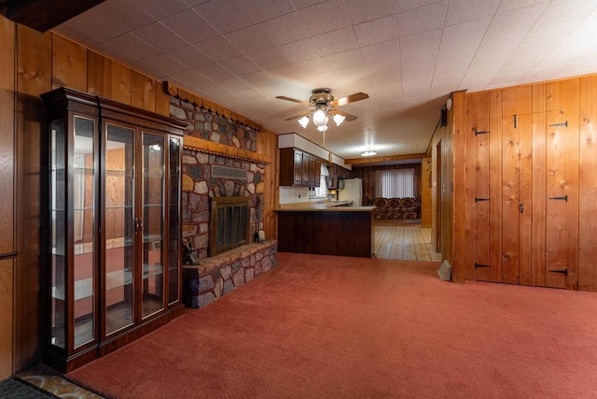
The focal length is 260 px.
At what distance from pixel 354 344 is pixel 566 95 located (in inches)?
144

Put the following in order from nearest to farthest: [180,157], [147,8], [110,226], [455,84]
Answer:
[147,8], [110,226], [180,157], [455,84]

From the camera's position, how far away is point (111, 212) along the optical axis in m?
2.10

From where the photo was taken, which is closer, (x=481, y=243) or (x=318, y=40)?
(x=318, y=40)

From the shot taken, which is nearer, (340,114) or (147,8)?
(147,8)

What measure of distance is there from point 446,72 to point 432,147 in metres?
3.84

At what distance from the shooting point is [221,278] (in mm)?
3082

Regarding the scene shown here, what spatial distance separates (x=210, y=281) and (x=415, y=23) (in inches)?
118

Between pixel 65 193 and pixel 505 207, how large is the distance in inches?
172

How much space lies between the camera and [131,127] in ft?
6.84

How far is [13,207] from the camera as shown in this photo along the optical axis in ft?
5.73

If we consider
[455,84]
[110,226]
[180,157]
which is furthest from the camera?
[455,84]

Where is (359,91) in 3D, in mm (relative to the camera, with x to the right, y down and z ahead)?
(744, -1317, 3209)

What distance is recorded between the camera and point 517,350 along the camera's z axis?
193cm

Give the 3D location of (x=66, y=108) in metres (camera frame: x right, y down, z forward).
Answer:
(-1.52, -0.59, 1.72)

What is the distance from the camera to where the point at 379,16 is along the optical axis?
1.84 meters

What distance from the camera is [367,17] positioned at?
1.86 metres

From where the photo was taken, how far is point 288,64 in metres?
2.53

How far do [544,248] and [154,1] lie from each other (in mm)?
4517

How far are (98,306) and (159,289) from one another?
0.54 meters

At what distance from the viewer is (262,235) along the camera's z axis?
14.4ft

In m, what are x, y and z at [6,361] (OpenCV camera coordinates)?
(-1.88, 1.04, 1.70)

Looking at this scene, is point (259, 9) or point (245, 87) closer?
point (259, 9)
